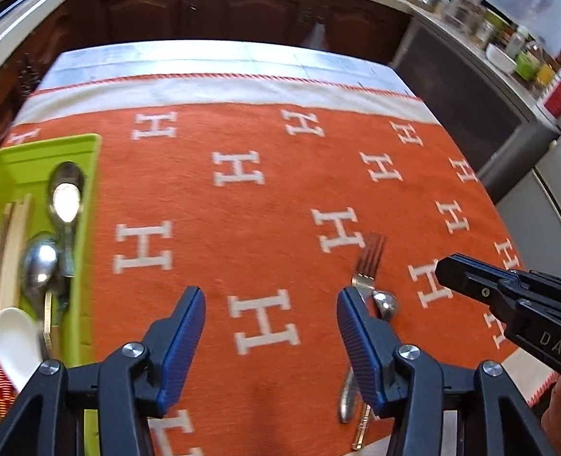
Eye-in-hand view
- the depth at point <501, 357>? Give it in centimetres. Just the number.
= 23.7
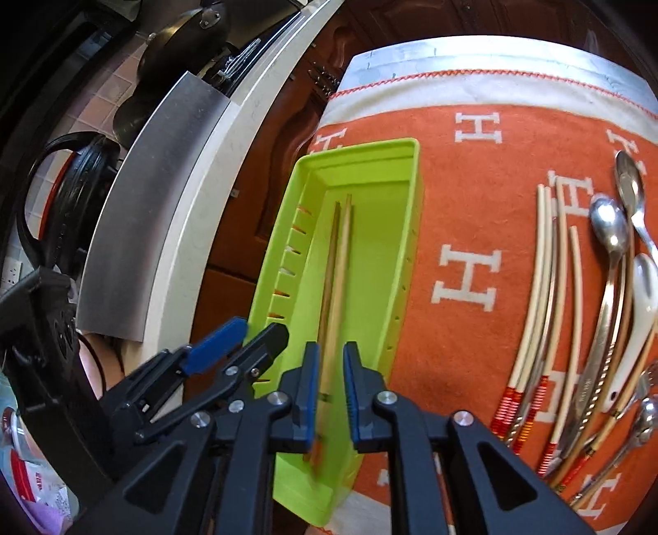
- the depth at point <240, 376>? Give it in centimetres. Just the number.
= 11.0
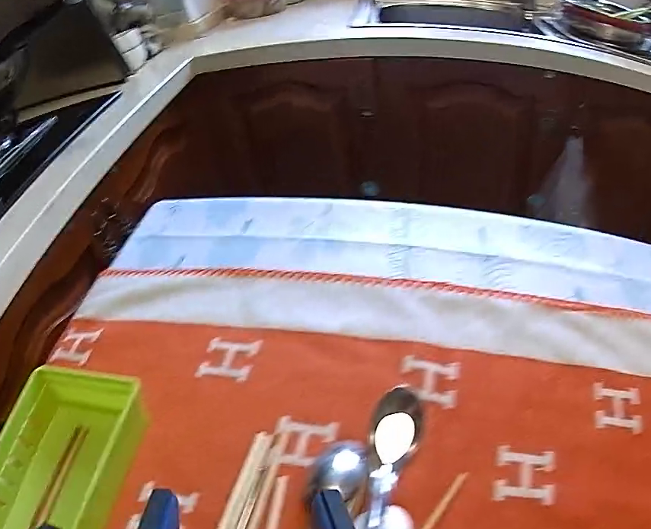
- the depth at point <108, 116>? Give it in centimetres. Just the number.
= 66.3
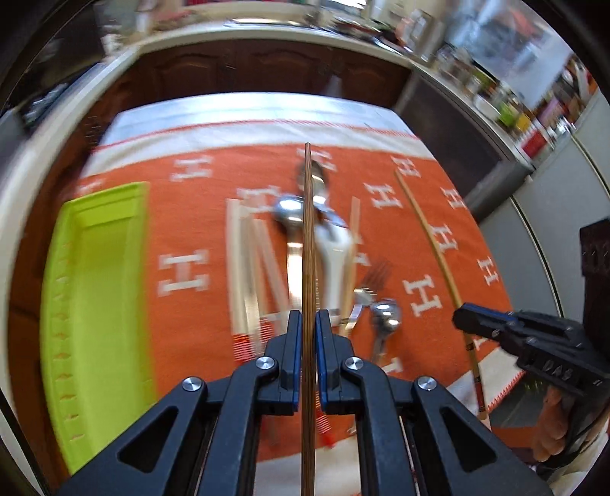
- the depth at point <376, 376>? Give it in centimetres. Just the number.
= 7.1
